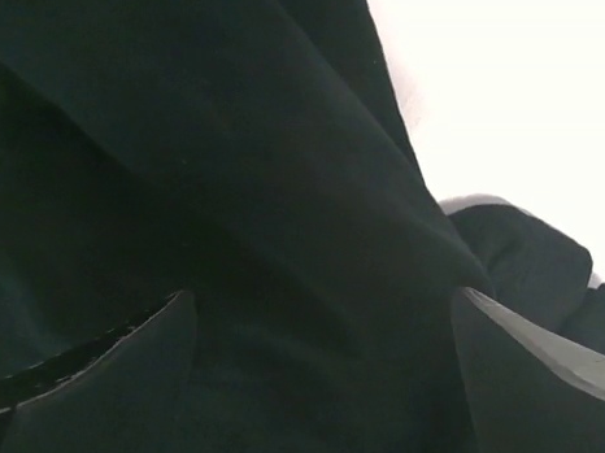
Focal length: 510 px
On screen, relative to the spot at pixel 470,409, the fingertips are higher.
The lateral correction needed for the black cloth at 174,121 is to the left.
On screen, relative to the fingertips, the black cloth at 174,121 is higher.
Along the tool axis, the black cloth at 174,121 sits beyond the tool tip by 4 centimeters.
